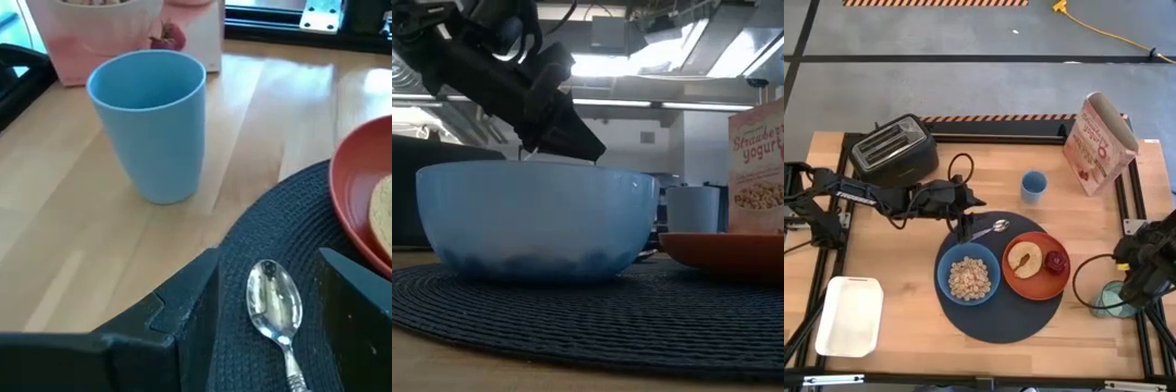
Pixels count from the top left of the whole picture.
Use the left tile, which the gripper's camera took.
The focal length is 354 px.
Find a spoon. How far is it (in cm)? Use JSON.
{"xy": [274, 309], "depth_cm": 21.3}
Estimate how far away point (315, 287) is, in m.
0.240
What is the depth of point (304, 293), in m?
0.237
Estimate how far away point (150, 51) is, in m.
0.259
